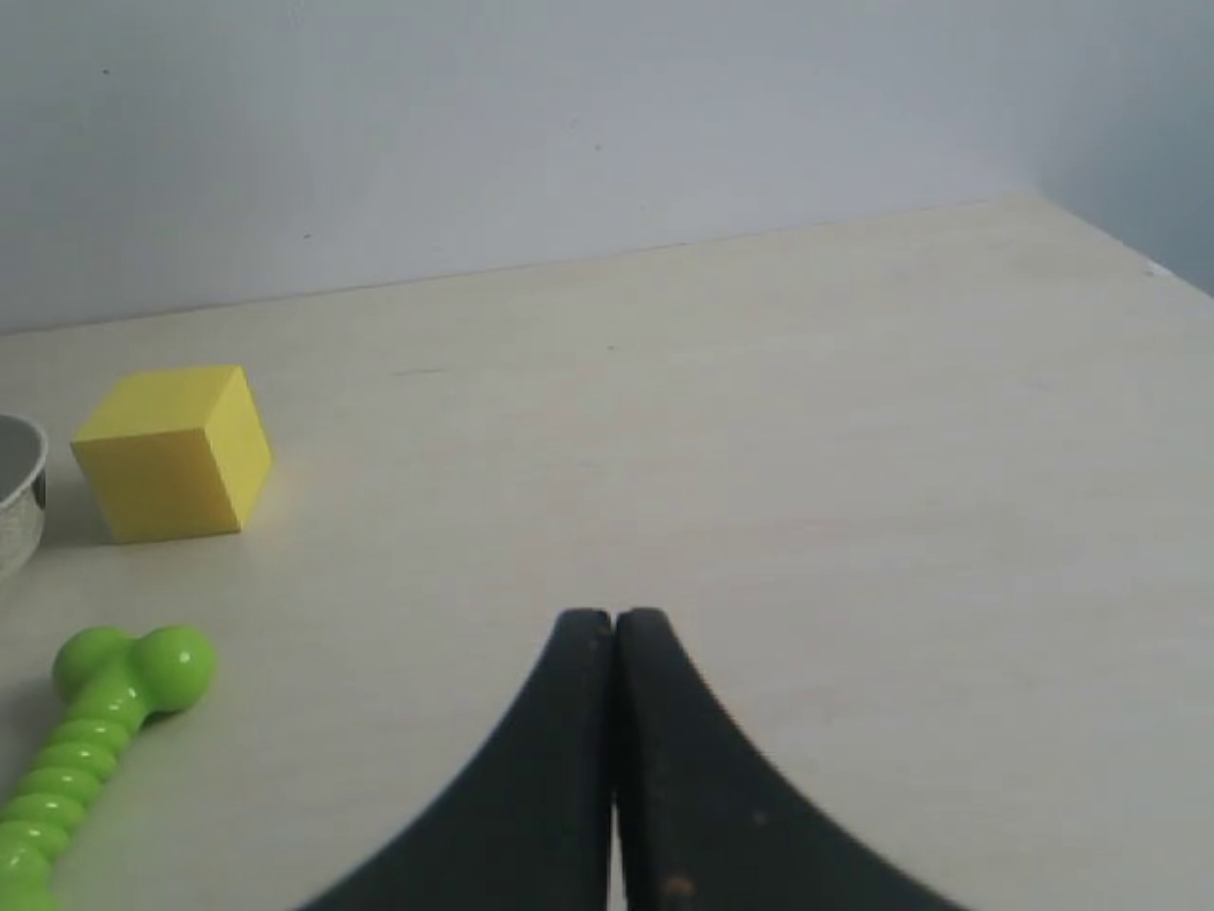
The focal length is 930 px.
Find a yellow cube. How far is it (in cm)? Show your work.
Pixel: (175, 450)
Edge pixels: (162, 370), (181, 536)
Span in pixels = sqrt((181 - 162)^2 + (536 - 370)^2) = 167 px
Physical span: about 8.1 cm
Distance = focal length * physical span / span in pixels = 930 * 8.1 / 167 = 45.1 cm
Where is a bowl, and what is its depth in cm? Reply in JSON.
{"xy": [31, 492], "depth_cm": 40.2}
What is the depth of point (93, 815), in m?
0.306
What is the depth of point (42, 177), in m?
0.605
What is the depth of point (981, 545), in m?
0.383
